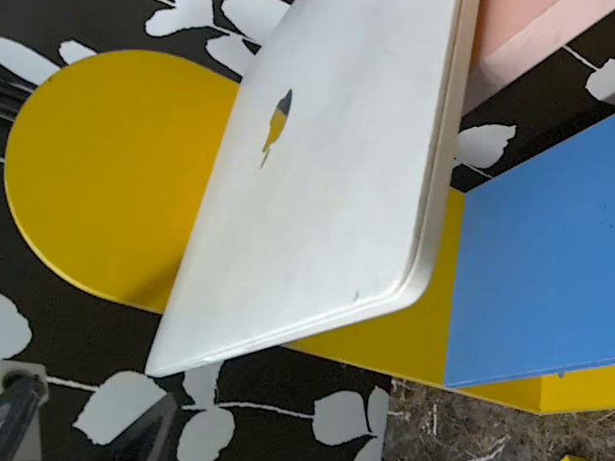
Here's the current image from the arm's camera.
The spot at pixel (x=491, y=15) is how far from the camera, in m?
around 0.165m
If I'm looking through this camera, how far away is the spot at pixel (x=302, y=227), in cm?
around 21.9cm
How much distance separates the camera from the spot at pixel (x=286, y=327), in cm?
around 19.8cm
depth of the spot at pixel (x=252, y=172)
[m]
around 0.330m
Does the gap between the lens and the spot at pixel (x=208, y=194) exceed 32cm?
yes
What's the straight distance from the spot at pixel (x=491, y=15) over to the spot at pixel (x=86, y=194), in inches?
around 15.7in
